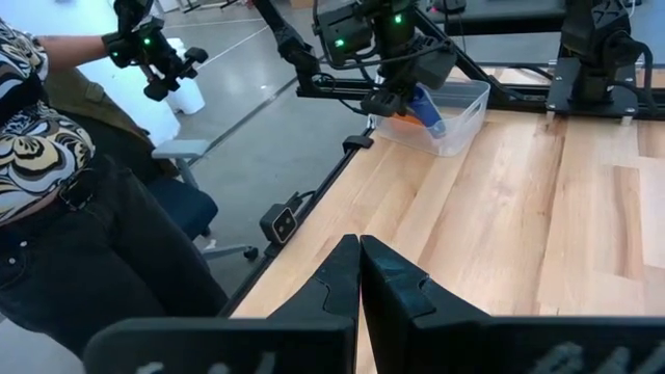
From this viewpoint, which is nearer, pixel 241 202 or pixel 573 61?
pixel 573 61

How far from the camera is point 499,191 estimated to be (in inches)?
19.83

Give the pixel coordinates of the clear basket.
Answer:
[463,117]

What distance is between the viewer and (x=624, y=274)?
14.67 inches

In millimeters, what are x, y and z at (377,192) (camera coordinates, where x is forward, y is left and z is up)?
(559, -80, -5)

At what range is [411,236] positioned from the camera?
0.48 meters

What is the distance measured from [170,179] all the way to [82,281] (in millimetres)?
876

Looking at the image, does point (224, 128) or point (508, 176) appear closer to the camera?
point (508, 176)

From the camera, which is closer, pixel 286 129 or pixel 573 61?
pixel 573 61

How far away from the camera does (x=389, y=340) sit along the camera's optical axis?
7.4 cm

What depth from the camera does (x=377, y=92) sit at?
514 mm

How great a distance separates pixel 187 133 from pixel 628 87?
2.91m

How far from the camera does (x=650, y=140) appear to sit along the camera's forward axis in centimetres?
51.3

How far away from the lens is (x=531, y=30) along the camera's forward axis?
86.6 cm

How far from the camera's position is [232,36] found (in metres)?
4.79

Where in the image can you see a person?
[62,178]

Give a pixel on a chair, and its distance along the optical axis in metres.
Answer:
(187, 156), 1.324 metres

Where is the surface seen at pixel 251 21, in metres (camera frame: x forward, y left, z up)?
(5.117, 1.181, 2.574)

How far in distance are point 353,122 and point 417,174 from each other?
191.5 centimetres

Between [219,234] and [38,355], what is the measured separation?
93.1 cm
